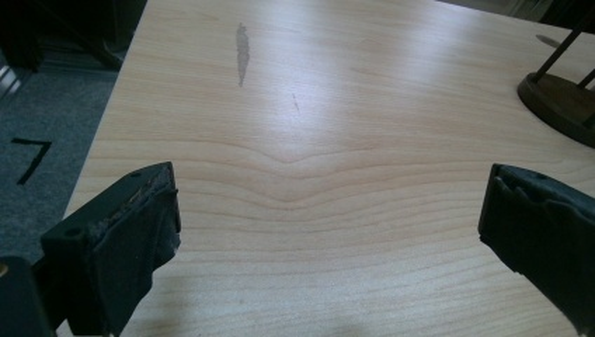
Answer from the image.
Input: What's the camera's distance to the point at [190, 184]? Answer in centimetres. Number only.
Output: 14.1
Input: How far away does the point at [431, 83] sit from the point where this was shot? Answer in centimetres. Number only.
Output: 27.0
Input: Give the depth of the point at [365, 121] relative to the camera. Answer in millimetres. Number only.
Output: 206
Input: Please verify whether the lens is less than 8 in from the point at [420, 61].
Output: No.
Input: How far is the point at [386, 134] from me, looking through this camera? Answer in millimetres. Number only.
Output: 202
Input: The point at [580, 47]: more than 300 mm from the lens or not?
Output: Yes.
